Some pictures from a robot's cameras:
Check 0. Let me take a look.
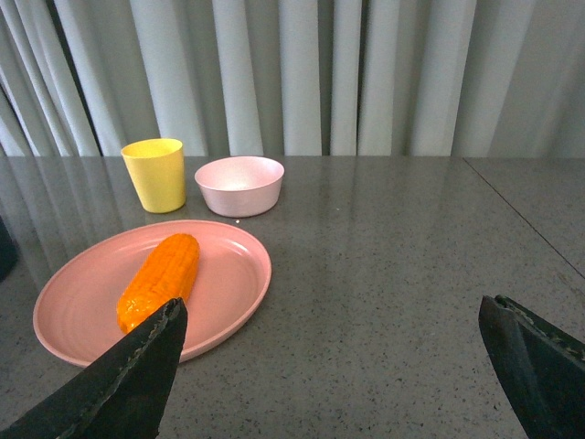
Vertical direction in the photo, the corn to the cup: up.
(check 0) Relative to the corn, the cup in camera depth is farther.
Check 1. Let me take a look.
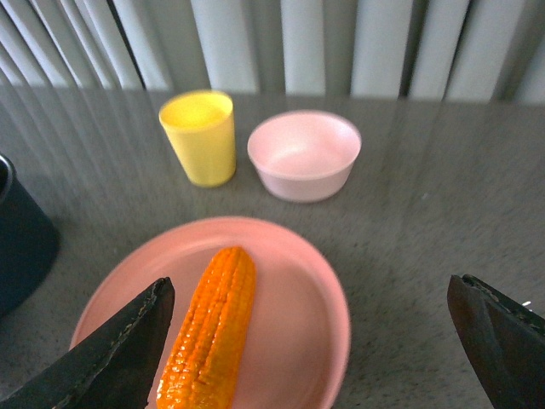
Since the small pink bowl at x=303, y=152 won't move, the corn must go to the right in the image to meet it.
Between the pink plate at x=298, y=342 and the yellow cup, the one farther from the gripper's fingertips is the yellow cup.
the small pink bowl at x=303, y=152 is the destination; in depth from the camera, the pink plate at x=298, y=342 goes farther
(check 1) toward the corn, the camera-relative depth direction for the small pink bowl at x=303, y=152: closer
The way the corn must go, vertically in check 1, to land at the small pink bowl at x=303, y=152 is up.
